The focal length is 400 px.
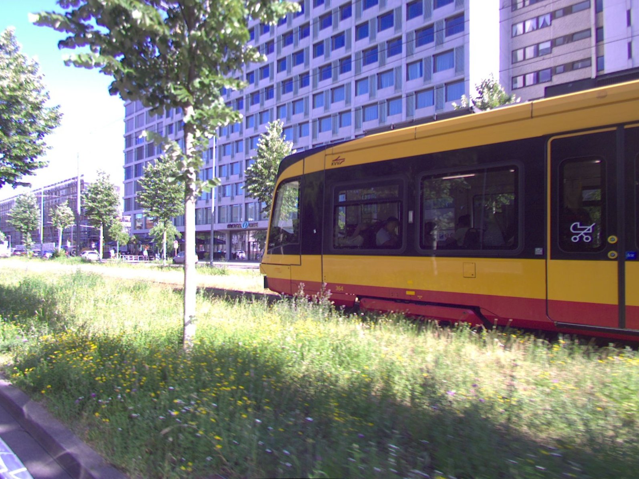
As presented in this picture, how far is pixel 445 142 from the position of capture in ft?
20.3

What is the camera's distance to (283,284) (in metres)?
8.14

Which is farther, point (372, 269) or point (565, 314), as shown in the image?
point (372, 269)

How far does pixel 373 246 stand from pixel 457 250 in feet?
4.84

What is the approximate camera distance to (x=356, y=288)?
707cm

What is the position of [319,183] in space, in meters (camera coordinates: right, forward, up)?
(0.00, 7.71, 1.04)

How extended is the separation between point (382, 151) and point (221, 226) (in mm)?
50041

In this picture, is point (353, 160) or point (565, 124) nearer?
point (565, 124)

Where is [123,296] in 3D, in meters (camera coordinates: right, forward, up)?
(-4.56, 9.10, -1.30)

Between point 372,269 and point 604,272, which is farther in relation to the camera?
point 372,269

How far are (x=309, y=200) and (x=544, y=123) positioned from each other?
4.93m

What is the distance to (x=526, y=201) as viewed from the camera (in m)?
5.49

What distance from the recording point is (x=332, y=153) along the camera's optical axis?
7506 mm

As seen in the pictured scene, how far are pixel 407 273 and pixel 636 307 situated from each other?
2.82 meters

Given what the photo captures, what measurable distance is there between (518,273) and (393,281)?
187 cm

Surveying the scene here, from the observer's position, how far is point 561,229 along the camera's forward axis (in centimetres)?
511

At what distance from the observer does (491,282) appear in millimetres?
5700

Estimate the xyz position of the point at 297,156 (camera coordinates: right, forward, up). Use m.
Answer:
(-0.44, 8.05, 1.64)

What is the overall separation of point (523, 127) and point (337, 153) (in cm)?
311

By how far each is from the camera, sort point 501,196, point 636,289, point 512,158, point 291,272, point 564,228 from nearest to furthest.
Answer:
point 636,289 → point 564,228 → point 512,158 → point 501,196 → point 291,272

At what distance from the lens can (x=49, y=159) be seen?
12125 millimetres

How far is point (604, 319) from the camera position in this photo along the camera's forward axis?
491cm

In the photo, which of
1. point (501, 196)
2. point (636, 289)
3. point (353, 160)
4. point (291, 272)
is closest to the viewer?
point (636, 289)
